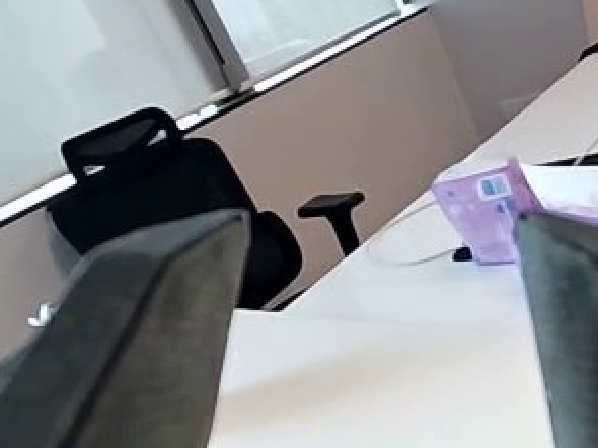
Input: What distance is pixel (394, 294) from the camera at?
Output: approx. 0.673 meters
Input: I need to know: is pixel (148, 37) nearer the camera than pixel (104, 369) is? Write 1 for yes and 0 for no.
Output: 0
Input: Find the distance between pixel (317, 345) and the camera.
Output: approx. 0.657 meters
Input: When you look at this photo, can you tell me which of the two, pixel (457, 339) or pixel (187, 1), is positioned farther away from the camera that took it?
Output: pixel (187, 1)
Input: Checking: how far is pixel (584, 73) from my camera right now?
Output: approx. 1.098 meters
Input: Based on this photo, what's the distance between pixel (187, 1) and pixel (457, 339)?
Output: approx. 1.747 meters
